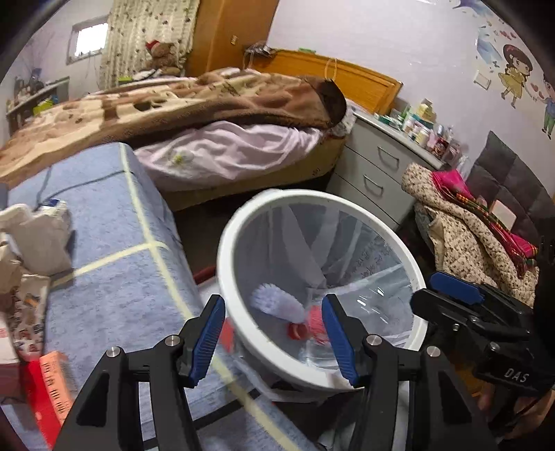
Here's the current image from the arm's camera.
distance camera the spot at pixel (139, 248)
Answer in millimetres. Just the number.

168

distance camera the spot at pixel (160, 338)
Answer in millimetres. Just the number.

126

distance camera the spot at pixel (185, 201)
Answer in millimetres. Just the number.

542

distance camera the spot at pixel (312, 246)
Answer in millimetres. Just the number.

336

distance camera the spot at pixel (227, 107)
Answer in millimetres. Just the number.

536

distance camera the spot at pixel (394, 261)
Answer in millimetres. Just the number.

260

